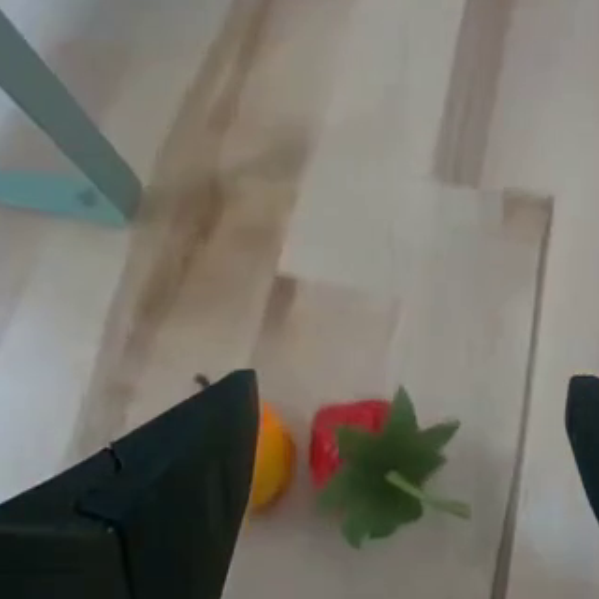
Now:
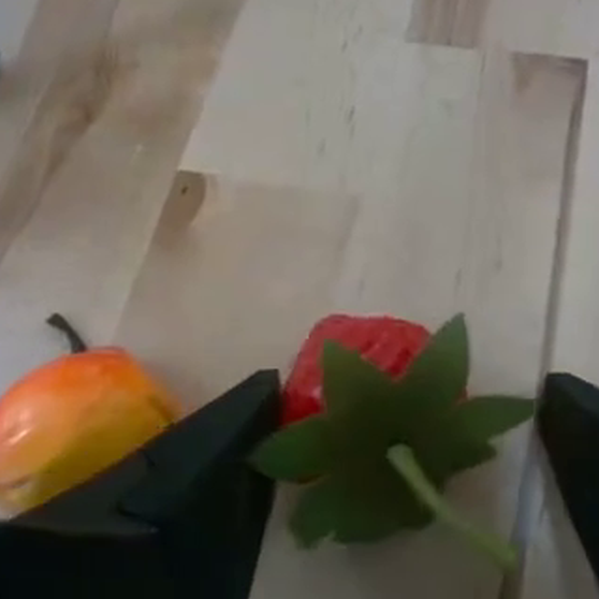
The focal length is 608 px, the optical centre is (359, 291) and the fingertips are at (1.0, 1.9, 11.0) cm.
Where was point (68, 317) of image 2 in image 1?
[207, 376]
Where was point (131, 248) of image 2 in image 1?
[247, 329]
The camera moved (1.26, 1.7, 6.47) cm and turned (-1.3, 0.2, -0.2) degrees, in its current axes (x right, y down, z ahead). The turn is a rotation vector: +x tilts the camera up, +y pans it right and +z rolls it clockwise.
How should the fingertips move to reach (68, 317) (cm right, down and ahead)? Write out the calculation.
In image 1: (207, 376)
Lens distortion: small
With the camera's turn undone = (207, 376) rotated by (1.3, -0.2, 0.2) degrees = (205, 362)
Shift in x = 205 - 68 = 137 px
Pixels from centre = 205 - 359 = -154 px
Depth = (focal length * move right - pixels from centre * move ahead) / shift = (608 * 1.26 - (-154) * 6.47) / 137 = (766.08 - (-996.38)) / 137 = 1762.46 / 137 = 12.9 cm
Right of the camera = (x - centre x) * depth / focal length = (68 - 359) * 12.9 / 608 = -6.2 cm
Down from the camera = (y - centre y) * depth / focal length = (317 - 291) * 12.9 / 608 = 0.6 cm
From the fingertips = (right, down, depth) - fingertips = (-6.2, 0.6, 12.9) - (1.0, 1.9, 11.0) = (-7.2, -1.3, 1.9) cm
Is that point where the fingertips would close? no
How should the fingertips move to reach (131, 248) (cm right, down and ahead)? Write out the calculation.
In image 1: (247, 329)
Lens distortion: small
With the camera's turn undone = (247, 329) rotated by (1.3, -0.2, 0.2) degrees = (245, 315)
Shift in x = 245 - 131 = 114 px
Pixels from centre = 245 - 359 = -114 px
Depth = (focal length * move right - pixels from centre * move ahead) / shift = (608 * 1.26 - (-114) * 6.47) / 114 = (766.08 - (-737.58)) / 114 = 1503.66 / 114 = 13.2 cm
Right of the camera = (x - centre x) * depth / focal length = (131 - 359) * 13.2 / 608 = -5.0 cm
Down from the camera = (y - centre y) * depth / focal length = (248 - 291) * 13.2 / 608 = -0.9 cm
From the fingertips = (right, down, depth) - fingertips = (-5.0, -0.9, 13.2) - (1.0, 1.9, 11.0) = (-6.0, -2.8, 2.2) cm
Is that point where the fingertips would close? no
